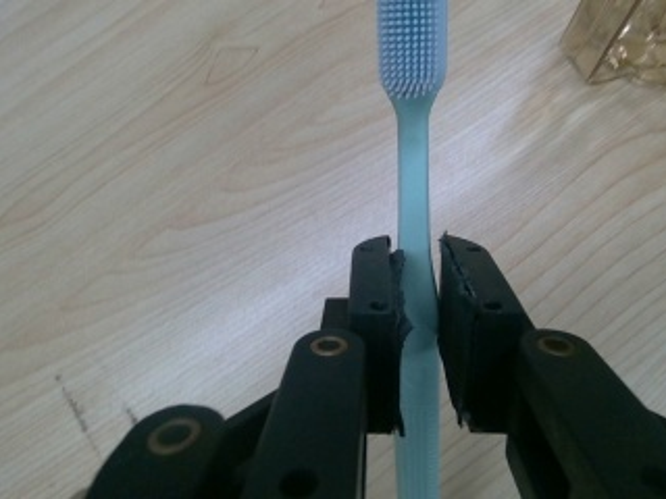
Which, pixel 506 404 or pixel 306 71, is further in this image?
pixel 306 71

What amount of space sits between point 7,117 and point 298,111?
0.149m

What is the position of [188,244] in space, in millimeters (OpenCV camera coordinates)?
(-68, -2, 220)

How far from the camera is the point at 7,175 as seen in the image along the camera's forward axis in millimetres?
237

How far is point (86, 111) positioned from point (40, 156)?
32mm

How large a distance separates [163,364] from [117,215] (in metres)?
0.076

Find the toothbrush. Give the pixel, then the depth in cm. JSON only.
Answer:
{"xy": [415, 156], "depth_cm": 9.8}

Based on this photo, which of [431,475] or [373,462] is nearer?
[431,475]

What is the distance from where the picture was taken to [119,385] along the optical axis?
0.703 ft

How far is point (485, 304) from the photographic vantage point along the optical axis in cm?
7.7

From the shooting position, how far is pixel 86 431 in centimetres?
21.3

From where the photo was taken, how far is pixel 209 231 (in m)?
0.220

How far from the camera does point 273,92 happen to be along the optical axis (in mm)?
227

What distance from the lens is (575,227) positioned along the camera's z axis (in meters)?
0.198

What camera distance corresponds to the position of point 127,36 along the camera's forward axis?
0.241 metres

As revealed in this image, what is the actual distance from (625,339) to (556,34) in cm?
15.0

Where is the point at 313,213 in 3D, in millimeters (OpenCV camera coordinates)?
(-9, -17, 215)

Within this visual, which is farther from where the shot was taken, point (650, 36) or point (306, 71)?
point (306, 71)
